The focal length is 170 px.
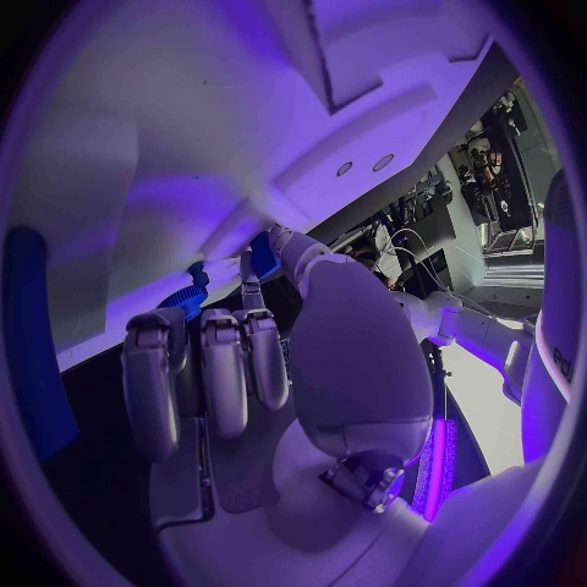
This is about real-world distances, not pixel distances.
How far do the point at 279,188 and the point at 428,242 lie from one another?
1.435 m

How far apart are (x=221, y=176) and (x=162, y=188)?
0.026 meters

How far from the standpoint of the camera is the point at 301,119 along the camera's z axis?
0.054 m

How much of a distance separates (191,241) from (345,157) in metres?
0.104

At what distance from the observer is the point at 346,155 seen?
8.4 centimetres

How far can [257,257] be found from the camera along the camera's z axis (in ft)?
0.432

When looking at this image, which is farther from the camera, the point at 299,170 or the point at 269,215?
the point at 269,215

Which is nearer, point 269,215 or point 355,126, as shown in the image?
point 355,126

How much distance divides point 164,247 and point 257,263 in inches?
2.82

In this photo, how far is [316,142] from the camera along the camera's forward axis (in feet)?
0.235

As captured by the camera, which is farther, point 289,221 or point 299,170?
point 289,221

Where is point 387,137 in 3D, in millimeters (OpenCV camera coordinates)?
(65, -82, 79)

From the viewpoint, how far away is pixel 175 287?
13.7cm

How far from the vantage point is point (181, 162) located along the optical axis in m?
0.043

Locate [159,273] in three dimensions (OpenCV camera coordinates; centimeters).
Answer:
(-9.2, -1.1, 9.5)

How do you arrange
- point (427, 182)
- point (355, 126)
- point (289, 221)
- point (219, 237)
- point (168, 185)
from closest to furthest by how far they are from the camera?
point (168, 185) → point (355, 126) → point (219, 237) → point (289, 221) → point (427, 182)

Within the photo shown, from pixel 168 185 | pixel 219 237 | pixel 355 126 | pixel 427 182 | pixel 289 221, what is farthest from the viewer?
pixel 427 182

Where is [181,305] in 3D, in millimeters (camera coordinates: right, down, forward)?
(-110, 10, 148)

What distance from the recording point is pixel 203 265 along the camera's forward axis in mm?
131

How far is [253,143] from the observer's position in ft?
0.183

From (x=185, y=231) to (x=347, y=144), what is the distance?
99mm

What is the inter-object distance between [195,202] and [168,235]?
0.074 ft

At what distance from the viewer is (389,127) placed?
7.0 centimetres
